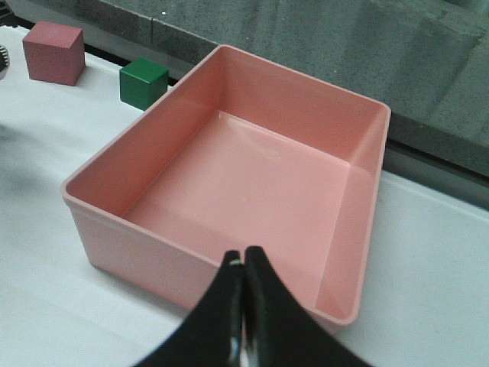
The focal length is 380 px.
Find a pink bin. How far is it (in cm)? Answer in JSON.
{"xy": [258, 153], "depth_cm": 52.0}
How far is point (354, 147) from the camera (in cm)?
52.8
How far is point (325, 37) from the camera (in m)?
0.625
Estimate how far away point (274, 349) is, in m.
0.065
